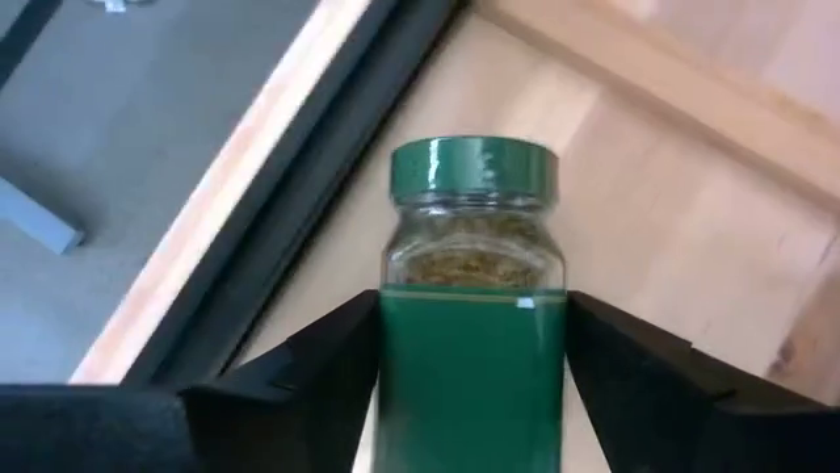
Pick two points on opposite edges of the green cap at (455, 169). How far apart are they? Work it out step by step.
Actual span ≈ 3.7 cm
Opposite edges: (391, 168), (555, 171)
Span in pixels = √((555 - 391)² + (171 - 168)²) = 164 px
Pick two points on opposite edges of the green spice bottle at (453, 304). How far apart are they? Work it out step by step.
Actual span ≈ 3.9 cm
Opposite edges: (382, 302), (562, 309)
Span in pixels = √((562 - 382)² + (309 - 302)²) = 180 px
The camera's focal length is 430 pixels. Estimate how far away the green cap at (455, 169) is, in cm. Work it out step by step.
Distance = focal length · actual span / span in pixels = 430 · 3.7 / 164 = 9.7 cm
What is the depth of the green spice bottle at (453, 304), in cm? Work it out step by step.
Distance = focal length · actual span / span in pixels = 430 · 3.9 / 180 = 9.3 cm
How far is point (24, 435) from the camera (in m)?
0.037
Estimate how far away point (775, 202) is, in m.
0.139
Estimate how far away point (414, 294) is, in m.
0.089
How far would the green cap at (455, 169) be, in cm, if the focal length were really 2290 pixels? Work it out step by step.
Distance = focal length · actual span / span in pixels = 2290 · 3.7 / 164 = 51.7 cm
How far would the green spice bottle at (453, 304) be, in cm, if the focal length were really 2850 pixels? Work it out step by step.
Distance = focal length · actual span / span in pixels = 2850 · 3.9 / 180 = 61.8 cm
